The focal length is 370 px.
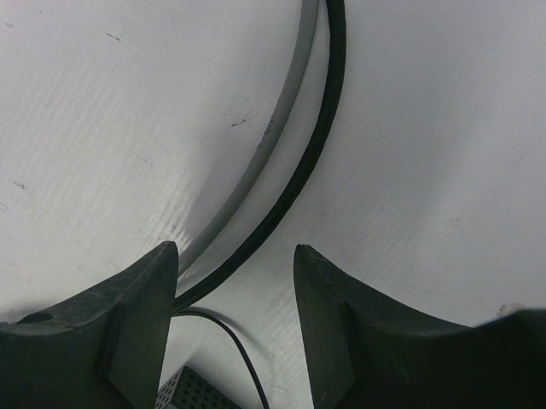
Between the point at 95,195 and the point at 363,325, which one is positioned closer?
the point at 363,325

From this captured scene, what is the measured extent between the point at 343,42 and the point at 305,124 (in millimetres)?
33

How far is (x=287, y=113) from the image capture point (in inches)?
5.83

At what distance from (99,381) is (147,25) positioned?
5.12 inches

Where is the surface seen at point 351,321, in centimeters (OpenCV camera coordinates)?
(1.5, 2.3, 7.5)

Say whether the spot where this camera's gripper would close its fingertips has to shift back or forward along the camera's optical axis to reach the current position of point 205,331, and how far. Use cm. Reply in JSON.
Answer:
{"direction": "forward", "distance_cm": 2.3}

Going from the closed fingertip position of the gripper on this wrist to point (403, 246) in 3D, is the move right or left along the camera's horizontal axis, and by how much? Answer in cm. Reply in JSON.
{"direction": "right", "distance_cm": 7.0}

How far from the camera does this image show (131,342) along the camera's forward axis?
8.3 centimetres

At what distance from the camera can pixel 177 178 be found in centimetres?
15.5

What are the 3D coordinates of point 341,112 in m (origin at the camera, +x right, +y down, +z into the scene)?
(0.027, -0.036, 0.148)

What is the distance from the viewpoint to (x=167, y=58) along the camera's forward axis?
144mm

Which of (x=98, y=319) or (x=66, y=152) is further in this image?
(x=66, y=152)

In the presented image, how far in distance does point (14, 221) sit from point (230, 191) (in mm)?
103

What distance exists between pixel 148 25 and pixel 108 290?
106mm

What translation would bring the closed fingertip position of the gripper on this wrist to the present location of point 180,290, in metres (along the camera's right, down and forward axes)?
(-0.027, 0.022, 0.020)

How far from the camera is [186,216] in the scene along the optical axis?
159 millimetres

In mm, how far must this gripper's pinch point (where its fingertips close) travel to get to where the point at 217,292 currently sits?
30

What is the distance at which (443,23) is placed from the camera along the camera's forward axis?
0.14 meters

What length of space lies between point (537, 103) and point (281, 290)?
12.3 cm

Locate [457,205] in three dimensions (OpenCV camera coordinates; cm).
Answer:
(7.4, 0.1, 15.5)

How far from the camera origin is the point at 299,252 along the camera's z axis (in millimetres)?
133

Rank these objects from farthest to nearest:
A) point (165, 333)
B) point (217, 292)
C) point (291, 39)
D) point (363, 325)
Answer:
point (217, 292) > point (291, 39) > point (165, 333) > point (363, 325)

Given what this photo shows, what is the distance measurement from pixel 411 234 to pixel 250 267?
69 mm

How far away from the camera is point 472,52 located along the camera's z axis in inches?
5.60

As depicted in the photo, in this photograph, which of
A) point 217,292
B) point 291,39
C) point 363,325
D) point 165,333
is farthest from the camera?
point 217,292

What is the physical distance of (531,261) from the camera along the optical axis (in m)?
0.16
